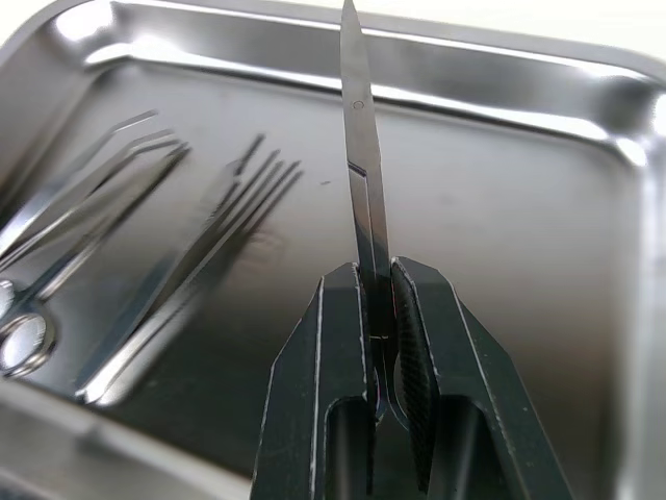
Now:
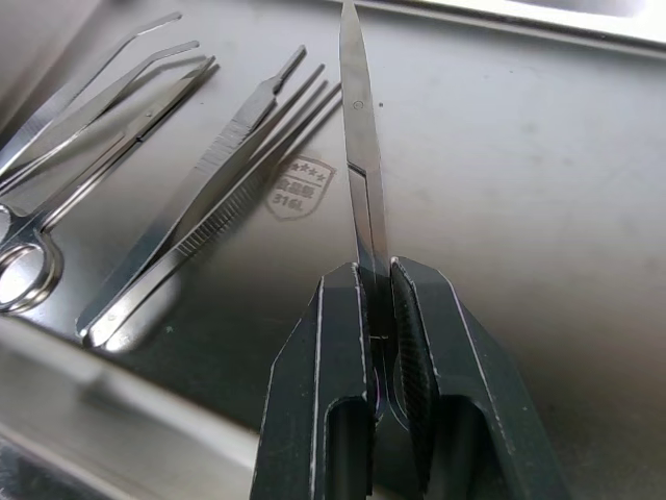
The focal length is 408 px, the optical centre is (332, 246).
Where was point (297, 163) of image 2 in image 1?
[256, 236]
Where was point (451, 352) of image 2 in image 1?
on the gripper
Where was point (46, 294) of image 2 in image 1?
[45, 358]
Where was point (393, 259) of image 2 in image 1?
on the gripper
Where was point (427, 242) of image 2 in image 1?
hidden
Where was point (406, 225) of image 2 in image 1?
hidden
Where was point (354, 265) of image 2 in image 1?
on the gripper
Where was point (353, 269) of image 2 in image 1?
on the gripper
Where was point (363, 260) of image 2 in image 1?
on the gripper
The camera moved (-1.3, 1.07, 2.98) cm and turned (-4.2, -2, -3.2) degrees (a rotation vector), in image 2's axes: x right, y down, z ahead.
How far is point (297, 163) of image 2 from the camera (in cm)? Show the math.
In image 1: (256, 236)
Lens distortion: small
Without the rotation = (256, 236) rotated by (4.2, 2, 3.2) degrees = (272, 202)
Parallax in y = 202 - 163 = 39 px
Pixels from centre = 202 - 246 = -44 px
Depth = (focal length * move down - pixels from centre * move ahead) / parallax = (408 * 1.07 - (-44) * 2.98) / 39 = (436.56 - (-131.12)) / 39 = 567.68 / 39 = 14.6 cm
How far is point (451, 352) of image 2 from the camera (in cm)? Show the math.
In image 1: it moves with the camera, so can't triangulate
Depth ≈ 6.5 cm
